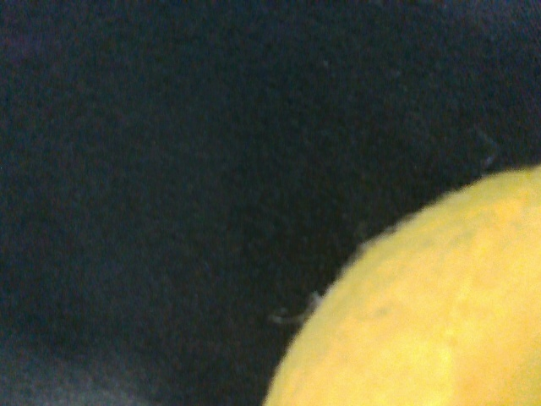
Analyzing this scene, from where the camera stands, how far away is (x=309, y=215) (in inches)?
3.45

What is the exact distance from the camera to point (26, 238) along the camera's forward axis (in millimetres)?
88

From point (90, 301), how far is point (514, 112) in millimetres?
78

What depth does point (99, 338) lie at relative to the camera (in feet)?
0.29

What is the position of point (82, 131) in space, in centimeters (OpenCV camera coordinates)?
(-3.2, -1.2, 8.8)

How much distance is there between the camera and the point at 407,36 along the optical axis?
8.7 cm

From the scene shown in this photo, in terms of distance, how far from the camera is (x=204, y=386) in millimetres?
88

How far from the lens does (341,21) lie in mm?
88

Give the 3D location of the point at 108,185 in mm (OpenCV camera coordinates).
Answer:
(-28, -3, 88)

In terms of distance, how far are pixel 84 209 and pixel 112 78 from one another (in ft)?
0.07

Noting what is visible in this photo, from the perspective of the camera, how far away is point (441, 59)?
87mm

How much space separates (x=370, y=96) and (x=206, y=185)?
0.03 m

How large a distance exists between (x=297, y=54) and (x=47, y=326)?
0.06 m

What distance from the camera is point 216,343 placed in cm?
8.8

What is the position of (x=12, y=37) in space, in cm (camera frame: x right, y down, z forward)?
(-4.4, -2.9, 8.9)

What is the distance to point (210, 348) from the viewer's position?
0.287 ft

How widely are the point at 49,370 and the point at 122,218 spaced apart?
28 millimetres
